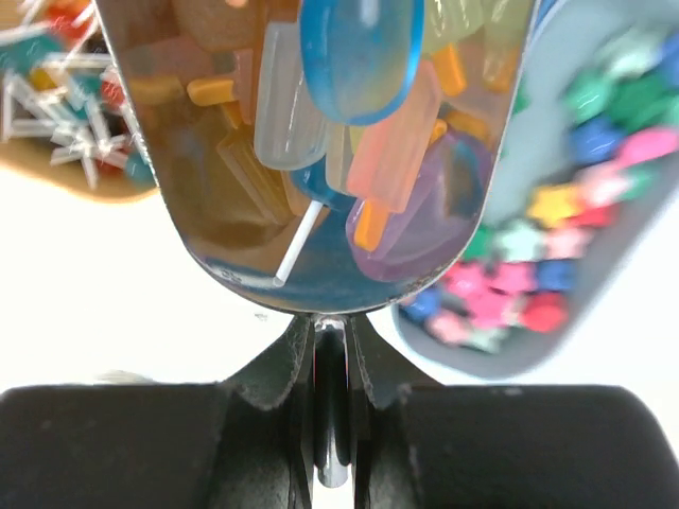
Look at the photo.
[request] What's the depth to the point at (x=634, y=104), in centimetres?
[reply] 18.8 cm
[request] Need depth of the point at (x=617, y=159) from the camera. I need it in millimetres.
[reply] 198 mm
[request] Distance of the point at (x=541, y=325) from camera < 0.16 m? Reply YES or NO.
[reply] NO
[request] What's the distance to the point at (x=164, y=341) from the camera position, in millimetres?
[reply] 245 mm
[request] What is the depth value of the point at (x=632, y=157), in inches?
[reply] 7.5 in
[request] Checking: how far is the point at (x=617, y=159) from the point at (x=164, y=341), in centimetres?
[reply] 26.1 cm
